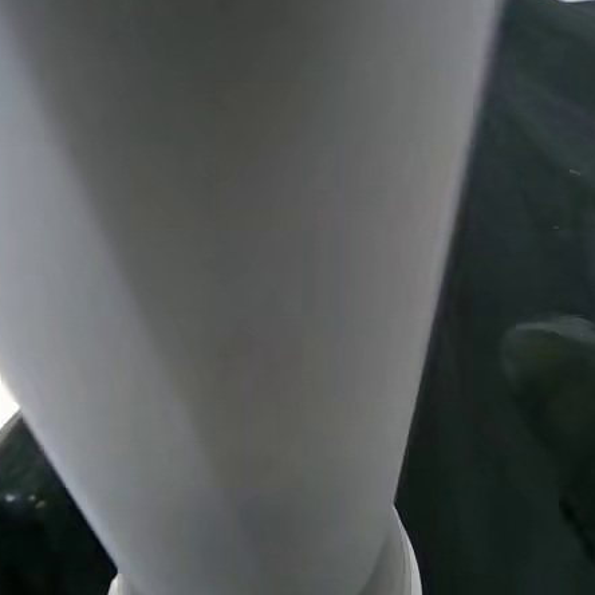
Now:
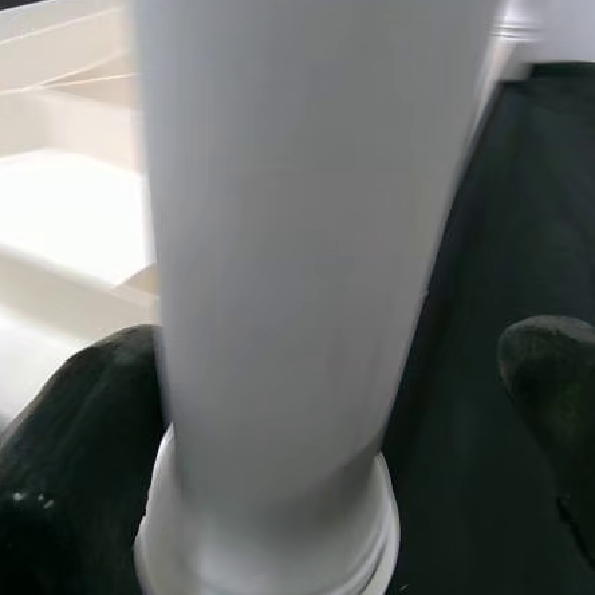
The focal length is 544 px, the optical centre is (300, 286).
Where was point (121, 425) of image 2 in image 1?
on the gripper
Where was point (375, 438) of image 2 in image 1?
on the gripper
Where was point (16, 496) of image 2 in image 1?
on the gripper
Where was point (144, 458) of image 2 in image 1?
on the gripper
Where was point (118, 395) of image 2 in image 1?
on the gripper
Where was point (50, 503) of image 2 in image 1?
on the gripper
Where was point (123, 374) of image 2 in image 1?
on the gripper
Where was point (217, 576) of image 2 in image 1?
out of view
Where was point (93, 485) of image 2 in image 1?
on the gripper
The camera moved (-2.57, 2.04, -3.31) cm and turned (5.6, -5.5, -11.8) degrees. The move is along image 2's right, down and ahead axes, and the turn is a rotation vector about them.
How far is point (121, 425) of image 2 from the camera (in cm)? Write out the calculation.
Same point in image 1: it moves with the camera, so can't triangulate
Depth by eye ≈ 7.0 cm
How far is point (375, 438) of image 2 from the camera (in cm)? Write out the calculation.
Same point in image 1: it moves with the camera, so can't triangulate
Depth by eye ≈ 7.9 cm
